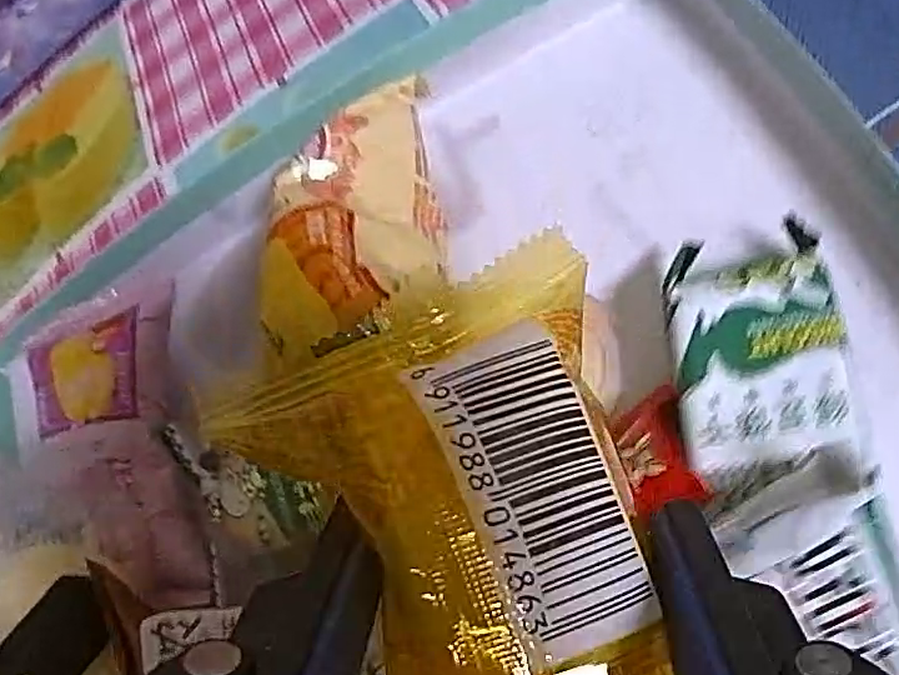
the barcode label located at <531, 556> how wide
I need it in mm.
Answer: 22
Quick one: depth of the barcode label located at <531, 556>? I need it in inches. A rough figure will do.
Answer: 4
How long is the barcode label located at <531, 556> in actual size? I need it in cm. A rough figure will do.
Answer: 5
